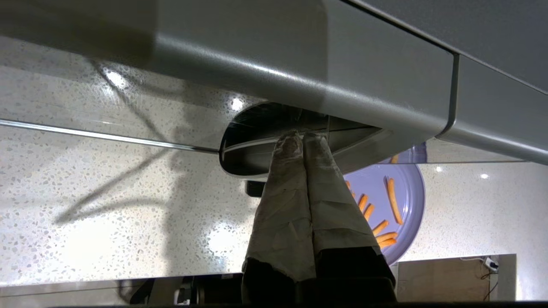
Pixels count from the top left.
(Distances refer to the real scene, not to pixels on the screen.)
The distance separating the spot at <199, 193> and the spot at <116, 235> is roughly ten centimetres.
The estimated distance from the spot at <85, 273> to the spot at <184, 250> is ten centimetres.
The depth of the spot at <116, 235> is thirty centimetres.
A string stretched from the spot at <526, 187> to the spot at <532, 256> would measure seventeen centimetres.
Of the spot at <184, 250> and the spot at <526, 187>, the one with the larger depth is the spot at <526, 187>.
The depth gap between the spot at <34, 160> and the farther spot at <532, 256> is forty centimetres.
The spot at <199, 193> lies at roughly thirty-four centimetres from the camera.
